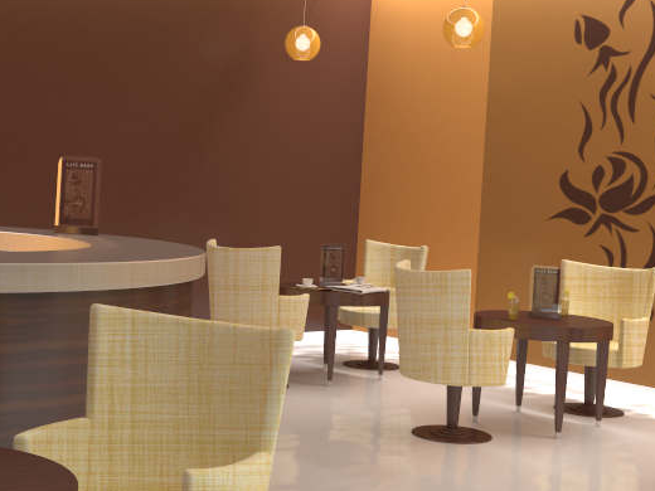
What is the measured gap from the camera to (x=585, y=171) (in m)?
8.74

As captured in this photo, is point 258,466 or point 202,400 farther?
point 202,400

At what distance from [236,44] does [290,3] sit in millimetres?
745

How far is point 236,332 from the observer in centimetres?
339

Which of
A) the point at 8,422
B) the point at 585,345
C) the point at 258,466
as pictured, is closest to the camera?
the point at 258,466

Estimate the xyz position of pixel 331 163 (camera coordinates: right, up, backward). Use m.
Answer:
(0.04, 0.77, -10.40)

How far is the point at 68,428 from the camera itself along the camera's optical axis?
3.33 metres

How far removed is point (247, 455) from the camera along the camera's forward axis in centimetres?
327

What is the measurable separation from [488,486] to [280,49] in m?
5.37

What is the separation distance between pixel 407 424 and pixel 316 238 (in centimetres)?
367

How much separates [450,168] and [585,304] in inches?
87.3

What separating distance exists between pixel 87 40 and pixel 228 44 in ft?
4.88

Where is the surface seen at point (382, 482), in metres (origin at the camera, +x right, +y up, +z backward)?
(0.27, -1.16, -5.50)

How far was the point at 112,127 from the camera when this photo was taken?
8.61 m

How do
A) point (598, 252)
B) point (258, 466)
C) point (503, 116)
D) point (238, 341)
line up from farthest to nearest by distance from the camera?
point (503, 116), point (598, 252), point (238, 341), point (258, 466)

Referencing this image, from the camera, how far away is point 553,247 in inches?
353

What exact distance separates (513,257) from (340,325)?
207 cm

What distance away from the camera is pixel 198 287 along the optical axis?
9.43 m

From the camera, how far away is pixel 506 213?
9.33m

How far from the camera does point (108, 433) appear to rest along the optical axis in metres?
3.42

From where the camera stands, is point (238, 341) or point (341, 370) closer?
point (238, 341)

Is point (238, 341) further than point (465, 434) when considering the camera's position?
No

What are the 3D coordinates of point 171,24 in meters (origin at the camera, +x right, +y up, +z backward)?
(-1.26, 1.79, -8.99)
